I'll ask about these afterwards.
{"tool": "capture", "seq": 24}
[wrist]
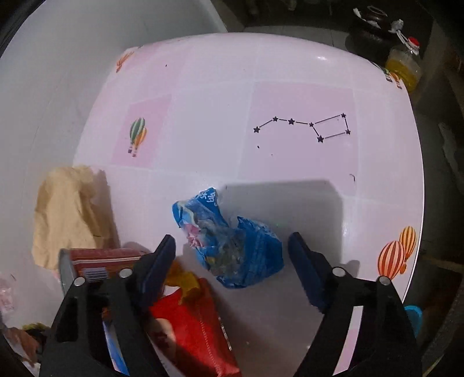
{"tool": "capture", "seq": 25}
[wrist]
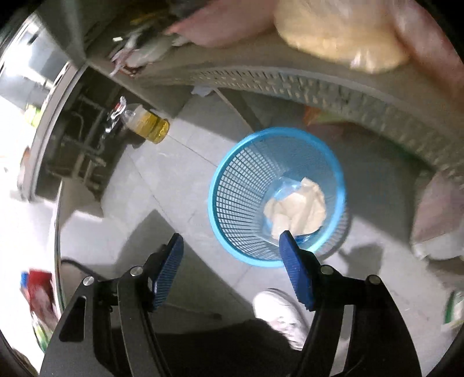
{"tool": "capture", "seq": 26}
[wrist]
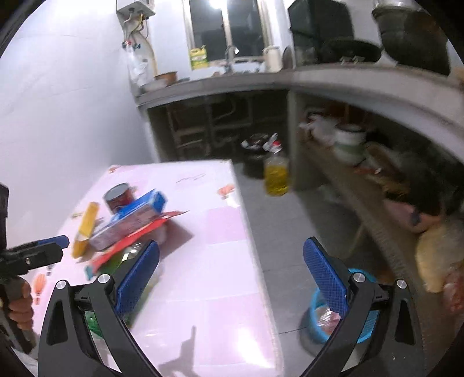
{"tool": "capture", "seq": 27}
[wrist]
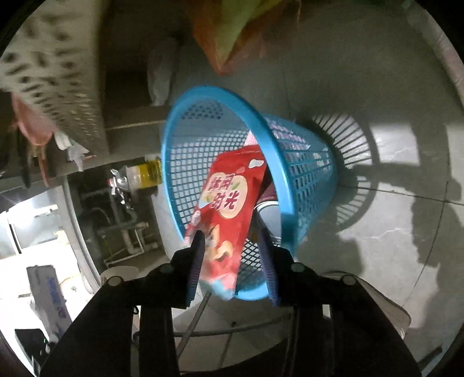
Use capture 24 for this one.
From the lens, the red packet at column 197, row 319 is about 11.4 cm away.
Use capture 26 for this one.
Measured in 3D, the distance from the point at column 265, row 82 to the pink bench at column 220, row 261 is 112.4 cm.
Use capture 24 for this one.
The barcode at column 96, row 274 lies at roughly 9.7 cm from the camera.
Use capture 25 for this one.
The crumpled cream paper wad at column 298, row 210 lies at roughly 35.6 cm from the camera.
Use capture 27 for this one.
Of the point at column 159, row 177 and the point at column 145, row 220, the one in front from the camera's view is the point at column 159, row 177.
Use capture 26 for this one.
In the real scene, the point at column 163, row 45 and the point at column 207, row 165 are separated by 152.4 cm, point to point.
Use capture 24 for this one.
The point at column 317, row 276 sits 7.1 cm from the camera.
